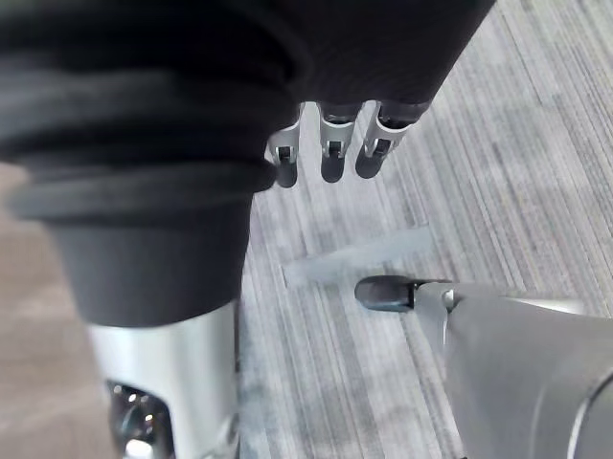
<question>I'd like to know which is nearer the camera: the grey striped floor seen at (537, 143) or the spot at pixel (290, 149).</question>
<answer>The spot at pixel (290, 149) is closer to the camera.</answer>
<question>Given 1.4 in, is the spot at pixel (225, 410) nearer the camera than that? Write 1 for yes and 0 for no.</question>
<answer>0</answer>
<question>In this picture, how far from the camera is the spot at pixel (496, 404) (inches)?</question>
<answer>It's about 7.1 in away.</answer>
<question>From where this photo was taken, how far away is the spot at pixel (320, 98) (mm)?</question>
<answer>Around 86 mm.</answer>
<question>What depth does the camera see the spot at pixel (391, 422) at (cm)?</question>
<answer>52.4 cm from the camera.</answer>
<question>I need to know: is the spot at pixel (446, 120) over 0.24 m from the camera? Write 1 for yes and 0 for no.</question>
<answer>1</answer>
